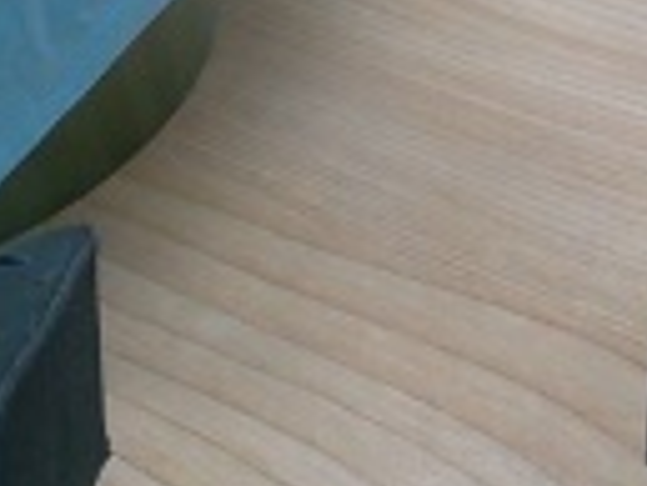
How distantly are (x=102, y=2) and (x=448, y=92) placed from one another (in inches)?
3.52

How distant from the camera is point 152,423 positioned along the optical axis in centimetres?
18.8

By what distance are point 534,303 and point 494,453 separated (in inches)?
1.27

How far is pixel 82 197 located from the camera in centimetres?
23.6

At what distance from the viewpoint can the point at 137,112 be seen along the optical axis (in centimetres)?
23.8

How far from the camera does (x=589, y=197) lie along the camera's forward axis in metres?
0.210

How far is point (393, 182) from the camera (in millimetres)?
222

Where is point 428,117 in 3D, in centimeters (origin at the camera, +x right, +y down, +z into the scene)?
(2.2, -2.7, 23.5)

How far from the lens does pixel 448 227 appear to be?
21.1 cm

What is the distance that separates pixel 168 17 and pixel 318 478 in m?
0.117

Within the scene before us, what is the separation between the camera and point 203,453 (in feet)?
0.597

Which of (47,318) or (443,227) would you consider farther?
(443,227)

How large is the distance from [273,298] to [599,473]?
68mm

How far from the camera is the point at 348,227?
0.706ft

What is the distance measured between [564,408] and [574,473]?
0.013 meters

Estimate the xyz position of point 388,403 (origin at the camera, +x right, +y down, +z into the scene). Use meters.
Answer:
(0.011, 0.027, 0.183)

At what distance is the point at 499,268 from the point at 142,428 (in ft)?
0.230

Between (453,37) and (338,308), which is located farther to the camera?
(453,37)

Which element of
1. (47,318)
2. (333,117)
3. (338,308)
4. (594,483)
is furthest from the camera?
(333,117)

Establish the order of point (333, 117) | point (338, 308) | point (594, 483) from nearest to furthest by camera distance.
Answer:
1. point (594, 483)
2. point (338, 308)
3. point (333, 117)

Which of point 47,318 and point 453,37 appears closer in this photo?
point 47,318

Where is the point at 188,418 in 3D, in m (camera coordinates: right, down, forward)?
(-0.024, 0.030, 0.188)

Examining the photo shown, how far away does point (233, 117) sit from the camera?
0.810 ft
